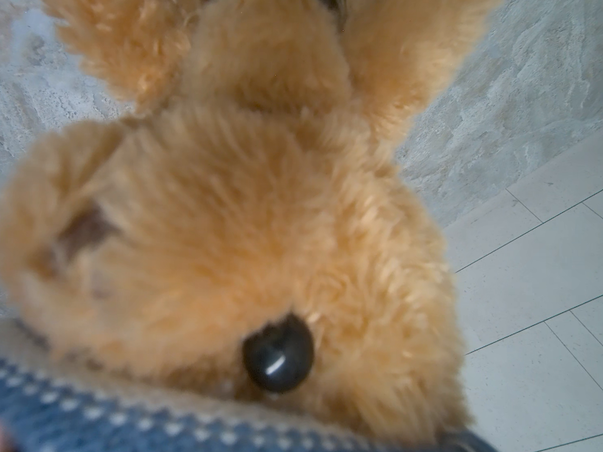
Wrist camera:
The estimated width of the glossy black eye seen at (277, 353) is 0.013 meters.
